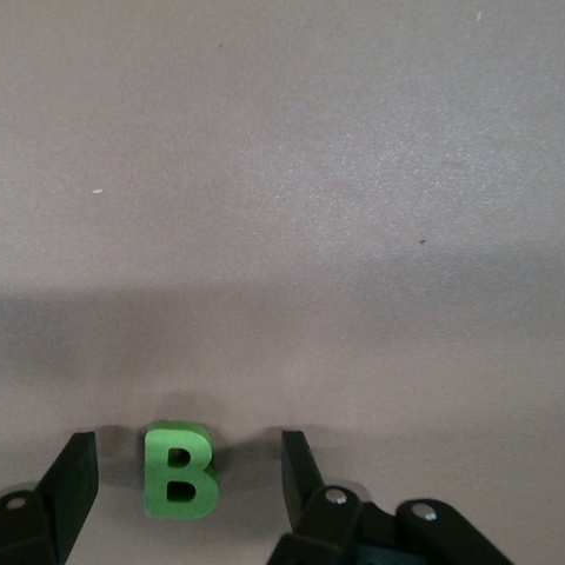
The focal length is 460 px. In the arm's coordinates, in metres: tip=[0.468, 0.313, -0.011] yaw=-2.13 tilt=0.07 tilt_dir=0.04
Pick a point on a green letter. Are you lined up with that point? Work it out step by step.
Green letter: pixel (180, 473)
Going straight down, the gripper lands at: (188, 450)
Offset right in the picture ≈ -0.001 m
Offset up in the picture ≈ -0.002 m
Picture right, in the arm's axes = (cos(yaw), sin(yaw)) = (cos(-2.13), sin(-2.13)) = (-0.531, -0.848)
Picture up, in the arm's axes = (-sin(yaw), cos(yaw)) = (0.848, -0.531)
Move = offset right * picture right + offset up * picture up = -0.001 * (-0.531, -0.848) + (-0.002) * (0.848, -0.531) = (-0.001, 0.002) m
New position = tip + move = (0.468, 0.313) + (-0.001, 0.002) = (0.467, 0.315) m
Length of the move = sqrt((-0.001)^2 + 0.002^2) = 0.002 m
Lined up (within 0.02 m)? 0.002 < 0.02, so yes
